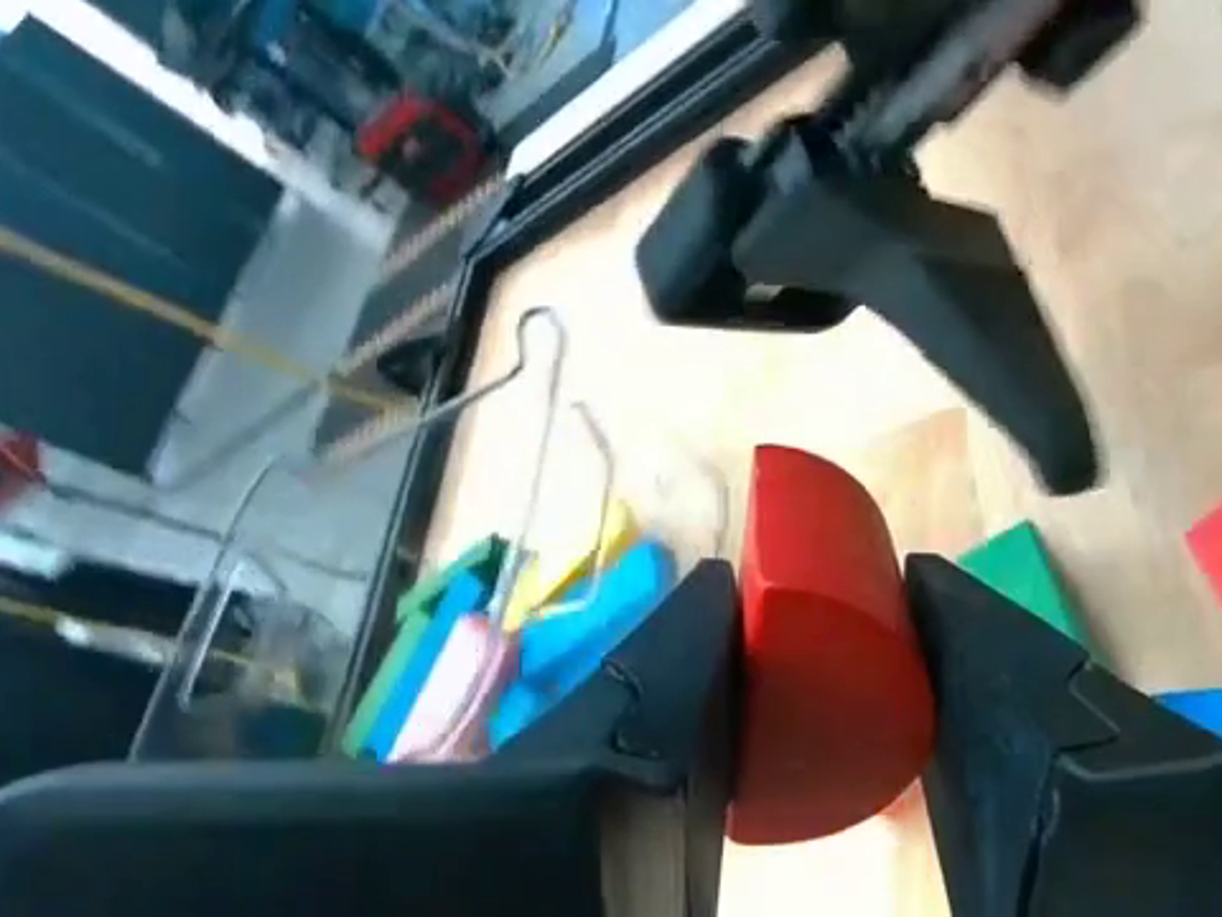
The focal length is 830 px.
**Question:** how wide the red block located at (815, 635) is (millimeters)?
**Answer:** 18 millimeters

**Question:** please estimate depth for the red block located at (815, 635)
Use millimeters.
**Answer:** 84 millimeters

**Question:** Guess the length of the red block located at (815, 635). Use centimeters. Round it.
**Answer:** 5 centimeters

